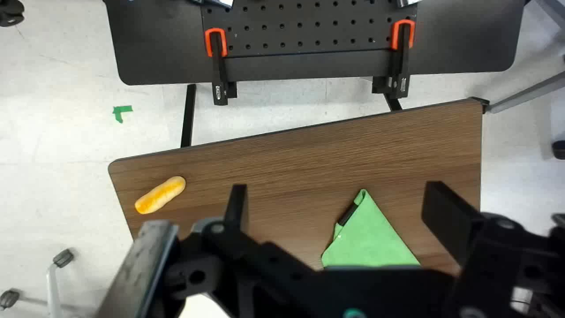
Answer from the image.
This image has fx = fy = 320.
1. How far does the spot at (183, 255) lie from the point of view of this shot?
About 109 mm
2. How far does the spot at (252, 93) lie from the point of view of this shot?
About 1145 mm
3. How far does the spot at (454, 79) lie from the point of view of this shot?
About 1124 mm
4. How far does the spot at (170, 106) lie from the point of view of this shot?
About 1167 mm
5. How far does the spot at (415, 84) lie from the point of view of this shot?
About 1129 mm
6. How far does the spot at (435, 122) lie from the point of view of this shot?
About 523 mm
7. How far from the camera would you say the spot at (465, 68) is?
About 497 mm
